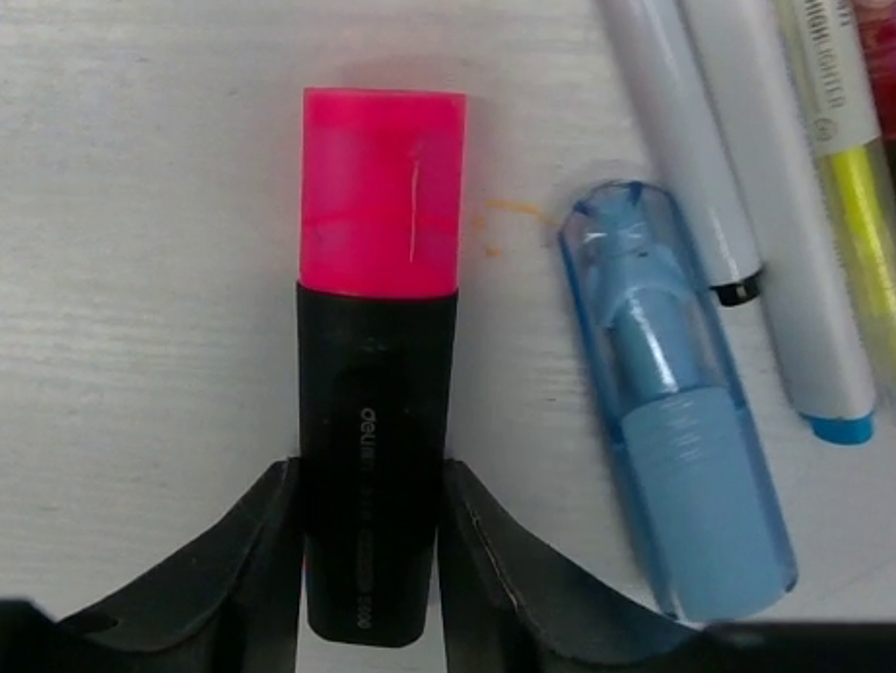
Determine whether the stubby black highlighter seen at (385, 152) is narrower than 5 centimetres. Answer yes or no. Yes.
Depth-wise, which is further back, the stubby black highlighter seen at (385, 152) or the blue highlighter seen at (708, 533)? Looks like the blue highlighter.
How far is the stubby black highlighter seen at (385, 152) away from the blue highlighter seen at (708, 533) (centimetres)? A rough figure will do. About 9 centimetres.
